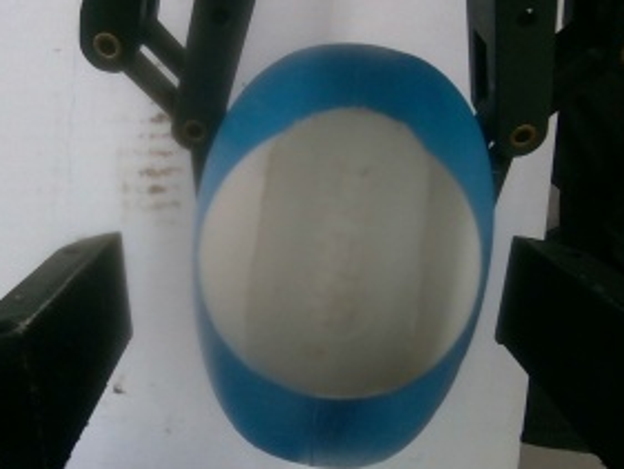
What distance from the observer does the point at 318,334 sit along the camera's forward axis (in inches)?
2.82

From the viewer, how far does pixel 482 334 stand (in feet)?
0.99

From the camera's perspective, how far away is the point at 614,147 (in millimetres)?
418

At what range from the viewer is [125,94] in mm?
302

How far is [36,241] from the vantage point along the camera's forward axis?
1.006 ft

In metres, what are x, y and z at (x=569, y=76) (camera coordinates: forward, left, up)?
(0.084, -0.042, 0.026)

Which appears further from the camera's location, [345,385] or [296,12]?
[296,12]

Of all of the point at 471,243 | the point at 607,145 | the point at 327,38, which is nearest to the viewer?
the point at 471,243

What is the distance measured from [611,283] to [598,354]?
1.1 cm

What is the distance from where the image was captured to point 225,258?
2.78 inches

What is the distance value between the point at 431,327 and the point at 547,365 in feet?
0.11

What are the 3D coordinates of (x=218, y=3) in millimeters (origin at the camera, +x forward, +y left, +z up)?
(87, 17, 42)

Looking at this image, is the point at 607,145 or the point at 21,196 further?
the point at 607,145

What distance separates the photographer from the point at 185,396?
0.31 m

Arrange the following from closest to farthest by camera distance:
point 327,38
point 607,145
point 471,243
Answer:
point 471,243 < point 327,38 < point 607,145

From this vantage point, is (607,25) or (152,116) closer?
(607,25)

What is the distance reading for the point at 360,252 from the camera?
0.224ft

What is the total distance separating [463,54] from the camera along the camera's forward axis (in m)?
0.29

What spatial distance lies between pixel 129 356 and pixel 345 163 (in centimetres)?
28.6

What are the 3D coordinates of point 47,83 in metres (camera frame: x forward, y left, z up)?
(0.304, 0.174, 0.100)

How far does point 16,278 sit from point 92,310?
0.907ft

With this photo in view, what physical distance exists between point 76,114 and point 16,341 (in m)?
0.28
